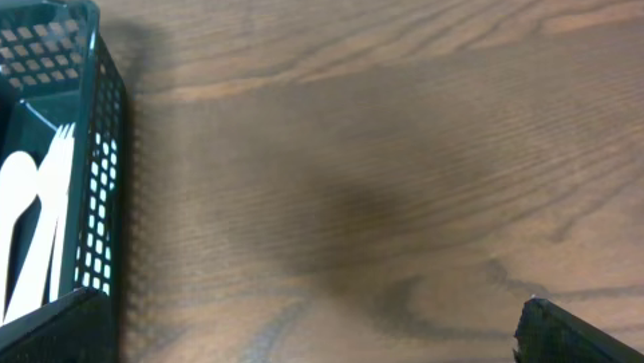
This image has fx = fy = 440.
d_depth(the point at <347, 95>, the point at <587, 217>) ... 52 millimeters
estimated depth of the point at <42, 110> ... 361 millimeters
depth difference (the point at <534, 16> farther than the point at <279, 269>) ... 91 millimeters
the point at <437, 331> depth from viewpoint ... 282 millimeters
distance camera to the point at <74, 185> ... 245 millimeters
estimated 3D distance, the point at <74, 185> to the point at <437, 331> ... 238 millimeters
